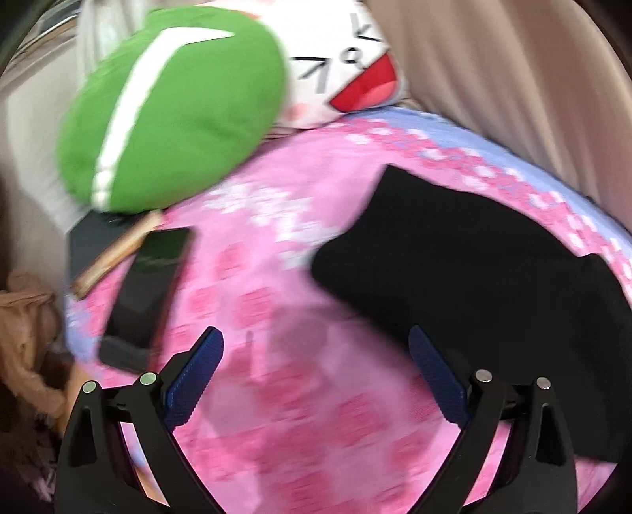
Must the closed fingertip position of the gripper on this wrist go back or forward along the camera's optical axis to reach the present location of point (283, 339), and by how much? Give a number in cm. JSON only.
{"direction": "forward", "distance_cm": 3.6}

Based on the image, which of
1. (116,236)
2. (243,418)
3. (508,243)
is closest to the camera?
(243,418)

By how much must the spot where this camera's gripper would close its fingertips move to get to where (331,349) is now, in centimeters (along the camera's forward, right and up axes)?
(3.0, 1.1, -2.9)

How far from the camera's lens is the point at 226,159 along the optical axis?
0.918ft

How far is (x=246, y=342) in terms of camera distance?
0.167 meters

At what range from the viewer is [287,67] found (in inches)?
11.67

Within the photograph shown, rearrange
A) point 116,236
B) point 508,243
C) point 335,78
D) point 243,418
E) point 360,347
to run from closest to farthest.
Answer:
point 243,418, point 360,347, point 508,243, point 116,236, point 335,78

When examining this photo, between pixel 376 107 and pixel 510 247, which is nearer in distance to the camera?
pixel 510 247

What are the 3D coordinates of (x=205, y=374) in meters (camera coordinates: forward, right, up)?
(0.088, -0.047, -0.050)

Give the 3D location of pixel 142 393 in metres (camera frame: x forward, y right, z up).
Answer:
(0.056, -0.057, -0.045)

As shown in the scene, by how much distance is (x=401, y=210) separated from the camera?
0.711 ft

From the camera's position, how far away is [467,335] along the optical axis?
14.3cm

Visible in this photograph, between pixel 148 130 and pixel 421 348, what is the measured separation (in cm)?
31.9

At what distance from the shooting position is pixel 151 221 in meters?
0.254

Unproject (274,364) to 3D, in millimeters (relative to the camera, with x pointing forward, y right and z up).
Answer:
(155, -28, -74)

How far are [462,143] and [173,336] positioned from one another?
1.725 ft

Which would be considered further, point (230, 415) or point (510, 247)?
point (510, 247)

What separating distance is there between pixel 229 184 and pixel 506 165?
472 millimetres

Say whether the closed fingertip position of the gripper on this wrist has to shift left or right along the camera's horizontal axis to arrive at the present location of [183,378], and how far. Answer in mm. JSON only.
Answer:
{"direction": "left", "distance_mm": 47}

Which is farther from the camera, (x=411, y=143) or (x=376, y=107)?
(x=376, y=107)

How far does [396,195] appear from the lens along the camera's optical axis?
0.227 m

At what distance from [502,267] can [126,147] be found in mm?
409

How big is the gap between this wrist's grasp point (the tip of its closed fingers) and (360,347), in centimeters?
5.2

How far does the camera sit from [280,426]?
0.127 meters

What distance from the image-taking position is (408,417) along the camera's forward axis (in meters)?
0.126

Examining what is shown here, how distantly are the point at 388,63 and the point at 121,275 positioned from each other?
564mm

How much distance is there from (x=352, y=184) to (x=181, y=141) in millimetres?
212
